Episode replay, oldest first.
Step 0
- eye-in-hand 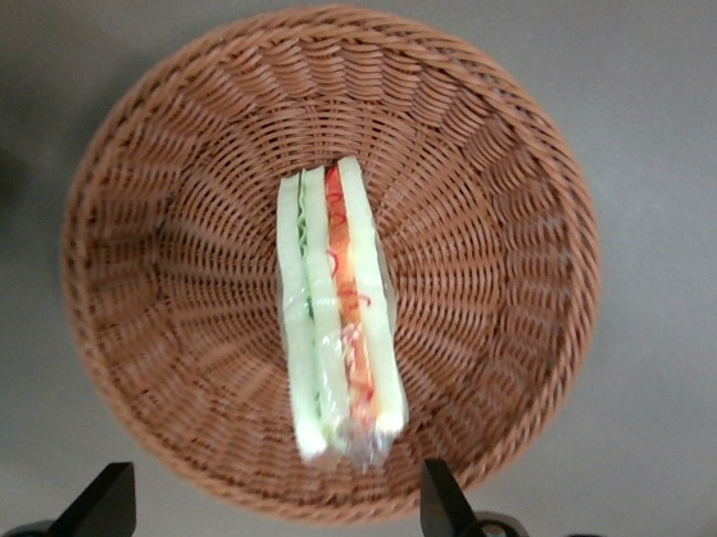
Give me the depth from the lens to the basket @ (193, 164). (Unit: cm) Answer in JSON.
{"value_cm": 29.3}

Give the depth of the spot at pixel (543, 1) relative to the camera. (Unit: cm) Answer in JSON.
{"value_cm": 28.8}

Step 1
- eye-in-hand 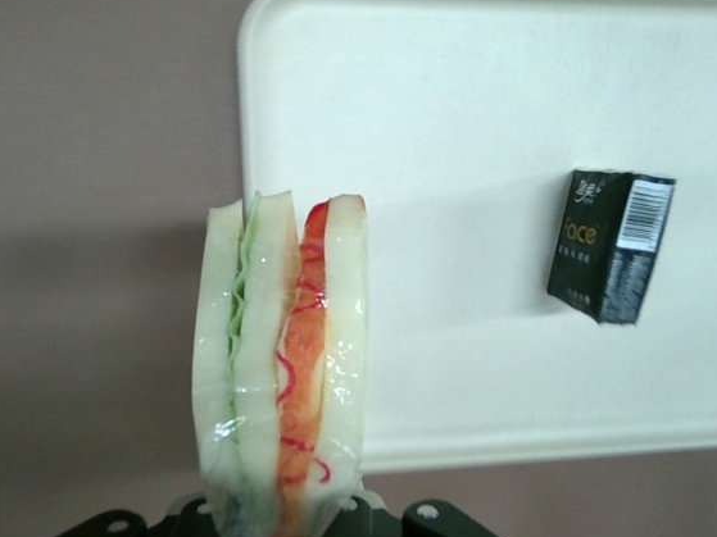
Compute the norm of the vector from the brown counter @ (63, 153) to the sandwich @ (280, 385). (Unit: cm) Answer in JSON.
{"value_cm": 20.8}

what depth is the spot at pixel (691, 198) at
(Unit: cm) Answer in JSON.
{"value_cm": 29.5}

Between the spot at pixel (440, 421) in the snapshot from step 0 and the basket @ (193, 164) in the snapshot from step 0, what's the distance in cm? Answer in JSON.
{"value_cm": 22.0}

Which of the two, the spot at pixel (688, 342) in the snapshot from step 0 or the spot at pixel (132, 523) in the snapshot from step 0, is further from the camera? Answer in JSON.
{"value": "spot at pixel (688, 342) in the snapshot from step 0"}

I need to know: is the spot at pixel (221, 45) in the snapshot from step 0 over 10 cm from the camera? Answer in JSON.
{"value": true}

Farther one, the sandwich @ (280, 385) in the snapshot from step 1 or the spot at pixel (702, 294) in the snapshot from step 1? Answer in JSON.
{"value": "spot at pixel (702, 294) in the snapshot from step 1"}

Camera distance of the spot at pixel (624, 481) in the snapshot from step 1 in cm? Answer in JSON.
{"value_cm": 32.9}

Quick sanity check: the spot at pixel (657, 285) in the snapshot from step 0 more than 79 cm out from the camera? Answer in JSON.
{"value": false}

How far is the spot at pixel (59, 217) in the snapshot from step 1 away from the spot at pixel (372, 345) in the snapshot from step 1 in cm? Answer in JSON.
{"value_cm": 18.1}

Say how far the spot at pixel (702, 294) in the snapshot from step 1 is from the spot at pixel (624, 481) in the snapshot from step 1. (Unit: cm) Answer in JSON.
{"value_cm": 13.2}

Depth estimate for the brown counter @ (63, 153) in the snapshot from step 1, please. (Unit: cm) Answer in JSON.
{"value_cm": 24.8}

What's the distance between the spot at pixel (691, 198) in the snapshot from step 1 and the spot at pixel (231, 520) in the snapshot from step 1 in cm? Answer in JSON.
{"value_cm": 30.8}

